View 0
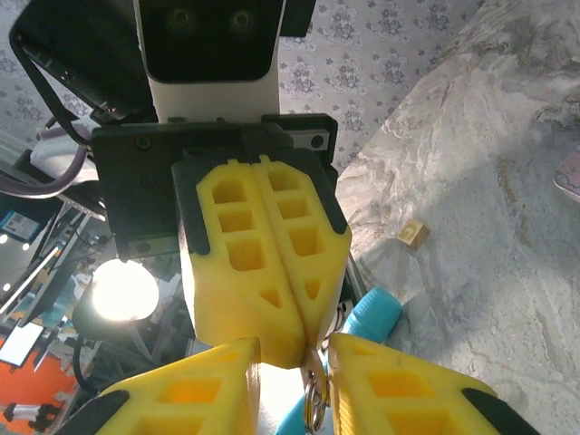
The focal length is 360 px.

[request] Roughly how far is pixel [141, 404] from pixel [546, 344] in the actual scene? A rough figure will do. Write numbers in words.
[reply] Twenty-nine centimetres
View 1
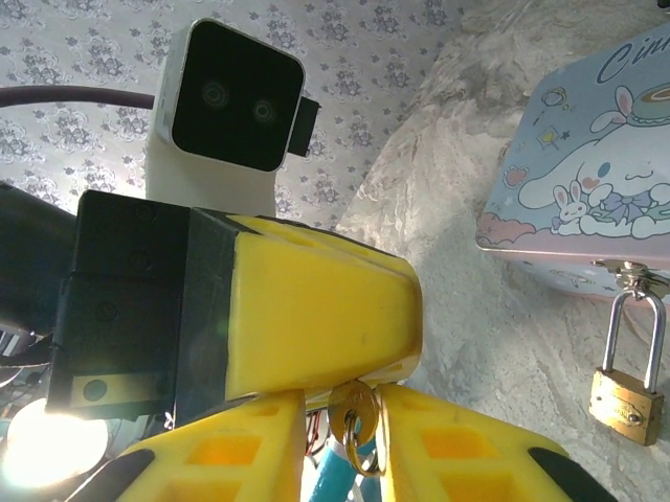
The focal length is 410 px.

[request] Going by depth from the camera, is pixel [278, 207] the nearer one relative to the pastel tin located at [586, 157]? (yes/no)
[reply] No
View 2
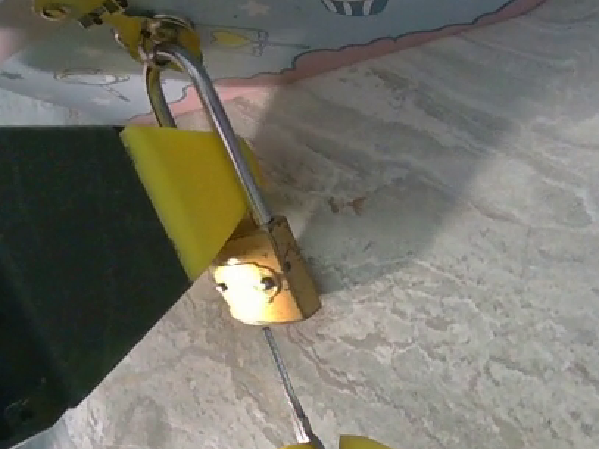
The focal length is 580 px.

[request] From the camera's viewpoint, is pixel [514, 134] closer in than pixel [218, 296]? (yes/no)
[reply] Yes
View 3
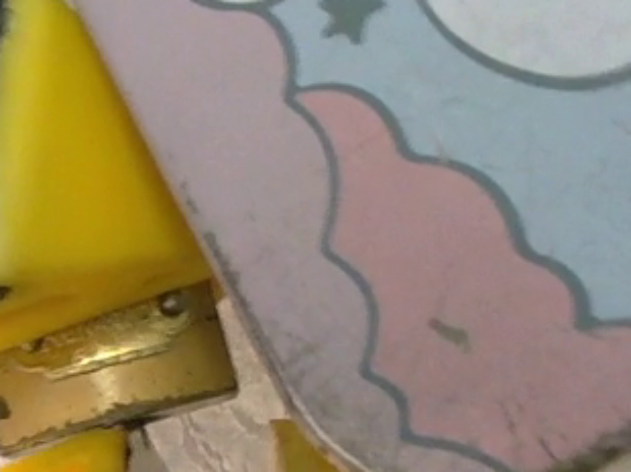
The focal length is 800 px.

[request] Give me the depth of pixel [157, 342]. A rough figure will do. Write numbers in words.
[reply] Nine centimetres
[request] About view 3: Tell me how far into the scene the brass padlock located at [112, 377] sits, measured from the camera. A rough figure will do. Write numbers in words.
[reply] Nine centimetres
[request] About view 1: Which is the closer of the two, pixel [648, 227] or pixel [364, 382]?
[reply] Pixel [364, 382]
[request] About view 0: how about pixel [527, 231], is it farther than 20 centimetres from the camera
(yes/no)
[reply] Yes
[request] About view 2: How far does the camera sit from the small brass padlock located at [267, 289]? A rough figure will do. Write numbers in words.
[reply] Thirteen centimetres
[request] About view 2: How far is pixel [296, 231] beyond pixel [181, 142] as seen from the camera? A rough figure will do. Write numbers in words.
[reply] Four centimetres
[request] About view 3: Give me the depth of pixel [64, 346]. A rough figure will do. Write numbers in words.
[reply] Eight centimetres
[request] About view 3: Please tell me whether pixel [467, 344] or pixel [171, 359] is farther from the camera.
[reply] Pixel [171, 359]
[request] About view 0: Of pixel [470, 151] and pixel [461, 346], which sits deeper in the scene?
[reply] Pixel [470, 151]
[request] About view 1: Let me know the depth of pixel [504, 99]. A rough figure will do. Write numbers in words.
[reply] Forty-three centimetres
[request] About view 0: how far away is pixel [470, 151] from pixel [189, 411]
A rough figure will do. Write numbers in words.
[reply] Forty-four centimetres
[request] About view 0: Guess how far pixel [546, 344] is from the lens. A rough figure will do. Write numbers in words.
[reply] Twenty-five centimetres
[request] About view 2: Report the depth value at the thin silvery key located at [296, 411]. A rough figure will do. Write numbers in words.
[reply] Fifteen centimetres
